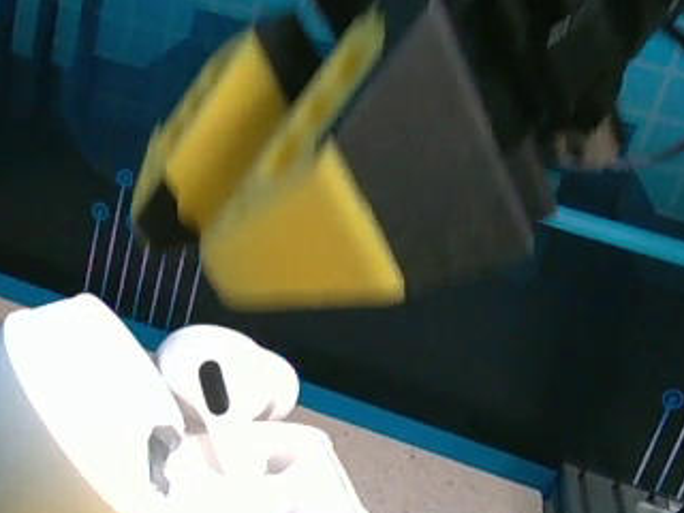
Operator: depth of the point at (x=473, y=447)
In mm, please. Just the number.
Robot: 749
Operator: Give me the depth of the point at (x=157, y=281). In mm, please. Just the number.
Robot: 790
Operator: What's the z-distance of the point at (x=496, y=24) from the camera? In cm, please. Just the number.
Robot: 18.1
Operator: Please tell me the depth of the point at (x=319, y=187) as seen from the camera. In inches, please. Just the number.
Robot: 6.3
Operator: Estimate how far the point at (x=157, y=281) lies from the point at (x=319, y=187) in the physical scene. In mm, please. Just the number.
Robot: 654
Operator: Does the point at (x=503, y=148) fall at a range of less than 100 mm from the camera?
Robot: Nope.
